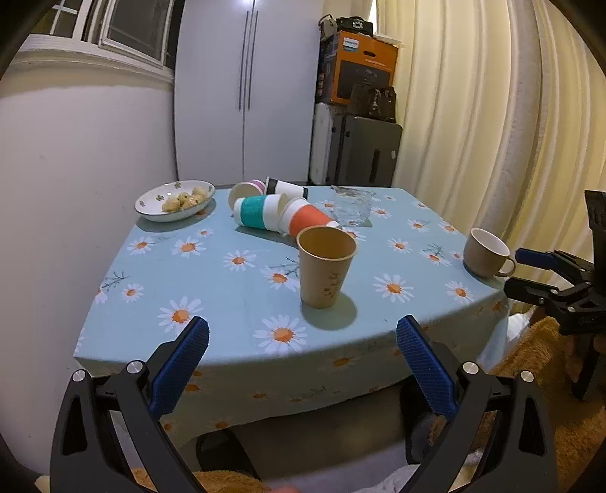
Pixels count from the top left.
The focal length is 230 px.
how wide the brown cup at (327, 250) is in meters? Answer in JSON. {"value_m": 0.056}
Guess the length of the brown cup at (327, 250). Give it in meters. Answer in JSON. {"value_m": 0.103}
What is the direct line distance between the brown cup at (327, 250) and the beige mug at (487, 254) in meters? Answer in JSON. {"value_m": 0.312}
